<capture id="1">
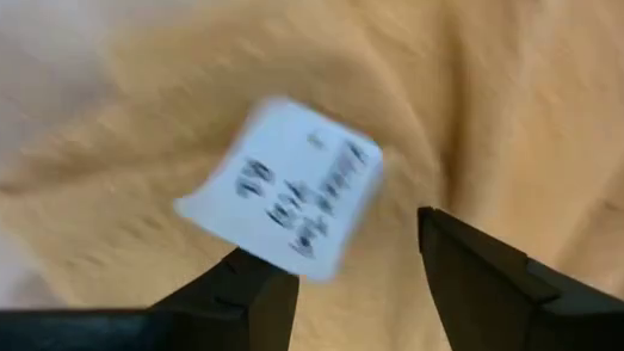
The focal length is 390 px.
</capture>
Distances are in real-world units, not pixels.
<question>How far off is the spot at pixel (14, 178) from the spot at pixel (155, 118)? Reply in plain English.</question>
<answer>About 38 millimeters, straight-line.</answer>
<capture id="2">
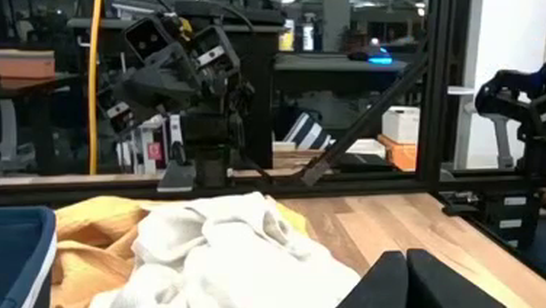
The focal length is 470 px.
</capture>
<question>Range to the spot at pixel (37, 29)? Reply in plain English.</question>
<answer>Close to 2974 millimeters.</answer>
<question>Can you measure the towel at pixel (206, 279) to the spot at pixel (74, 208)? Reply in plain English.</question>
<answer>I get 232 millimeters.</answer>
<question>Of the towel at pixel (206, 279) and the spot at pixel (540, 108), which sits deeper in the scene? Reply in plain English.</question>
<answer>My answer is the spot at pixel (540, 108).</answer>
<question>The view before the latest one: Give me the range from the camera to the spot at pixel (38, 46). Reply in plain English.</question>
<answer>Approximately 93 millimeters.</answer>
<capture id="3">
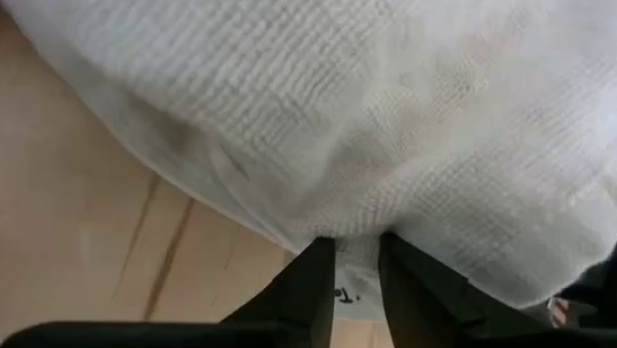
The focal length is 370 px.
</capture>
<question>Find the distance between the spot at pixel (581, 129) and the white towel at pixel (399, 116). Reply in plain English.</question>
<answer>Straight line: 50 millimeters.</answer>
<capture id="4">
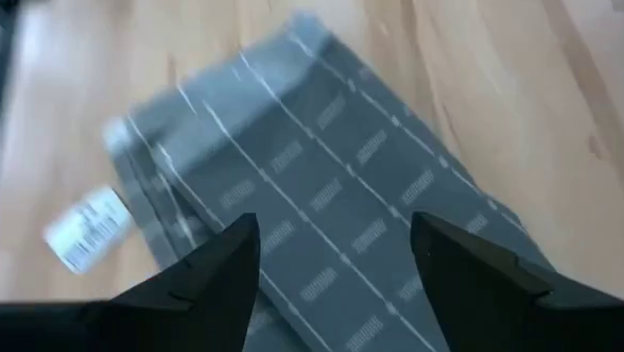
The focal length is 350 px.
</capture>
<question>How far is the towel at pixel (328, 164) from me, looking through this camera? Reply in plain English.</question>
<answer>About 179 millimeters from the camera.</answer>
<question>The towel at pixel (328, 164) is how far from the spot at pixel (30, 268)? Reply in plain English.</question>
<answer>About 200 millimeters apart.</answer>
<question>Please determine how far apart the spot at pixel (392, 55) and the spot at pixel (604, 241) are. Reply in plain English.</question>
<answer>Close to 168 millimeters.</answer>
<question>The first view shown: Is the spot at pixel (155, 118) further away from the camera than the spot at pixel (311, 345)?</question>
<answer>no</answer>
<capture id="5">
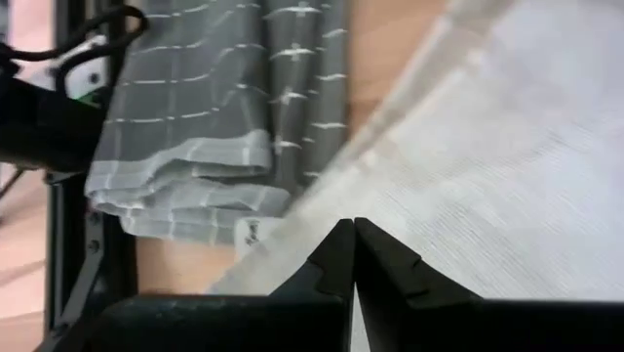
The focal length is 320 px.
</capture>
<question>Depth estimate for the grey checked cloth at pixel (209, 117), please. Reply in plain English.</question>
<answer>I'd estimate 200 millimeters.</answer>
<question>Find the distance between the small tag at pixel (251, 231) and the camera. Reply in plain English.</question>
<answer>It's about 189 millimeters away.</answer>
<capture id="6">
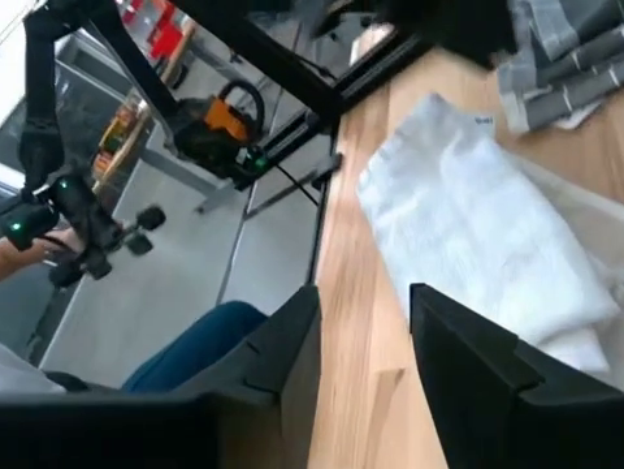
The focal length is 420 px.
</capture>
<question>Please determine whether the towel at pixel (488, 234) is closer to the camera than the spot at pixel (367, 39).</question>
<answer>yes</answer>
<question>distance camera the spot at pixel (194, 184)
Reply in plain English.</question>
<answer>Looks like 3209 millimeters.</answer>
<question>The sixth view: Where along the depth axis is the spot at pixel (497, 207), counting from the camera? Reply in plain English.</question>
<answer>Maybe 270 millimeters.</answer>
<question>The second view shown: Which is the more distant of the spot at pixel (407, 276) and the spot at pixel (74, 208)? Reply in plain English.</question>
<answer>Probably the spot at pixel (74, 208).</answer>
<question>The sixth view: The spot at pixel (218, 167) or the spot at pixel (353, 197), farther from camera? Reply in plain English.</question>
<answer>The spot at pixel (218, 167) is more distant.</answer>
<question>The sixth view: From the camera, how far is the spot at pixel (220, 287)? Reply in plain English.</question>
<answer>Its depth is about 2441 millimeters.</answer>
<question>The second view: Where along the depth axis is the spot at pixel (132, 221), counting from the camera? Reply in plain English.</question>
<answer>Looks like 559 millimeters.</answer>
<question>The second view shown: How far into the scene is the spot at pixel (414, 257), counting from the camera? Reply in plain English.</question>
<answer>That's 94 millimeters.</answer>
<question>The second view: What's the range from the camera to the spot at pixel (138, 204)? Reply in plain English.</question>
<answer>I'd say 581 millimeters.</answer>
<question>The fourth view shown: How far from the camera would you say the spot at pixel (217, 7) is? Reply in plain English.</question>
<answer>Estimated at 266 millimeters.</answer>
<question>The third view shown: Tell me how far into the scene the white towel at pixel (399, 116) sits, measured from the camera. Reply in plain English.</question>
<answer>Roughly 91 millimeters from the viewpoint.</answer>
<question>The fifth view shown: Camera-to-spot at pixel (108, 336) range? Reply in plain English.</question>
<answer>I'd say 37 millimeters.</answer>
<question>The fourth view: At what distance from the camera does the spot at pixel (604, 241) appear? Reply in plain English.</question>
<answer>193 millimeters from the camera.</answer>
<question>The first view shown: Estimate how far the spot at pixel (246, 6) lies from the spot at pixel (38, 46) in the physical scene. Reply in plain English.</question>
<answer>Roughly 51 millimeters in a straight line.</answer>
